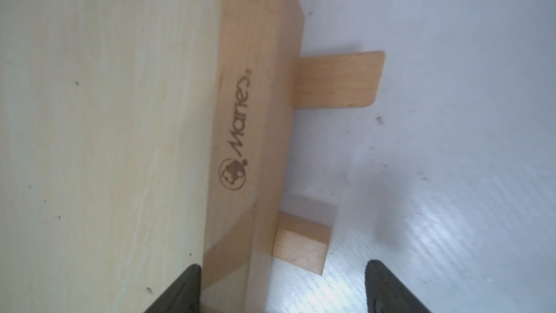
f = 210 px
Does the end effector need a leftward or rightward shift to align with the board located at (x=88, y=123)? left
What forward distance along the gripper's axis separates the fingertips from the board located at (x=88, y=123), in centimeters? 8.8
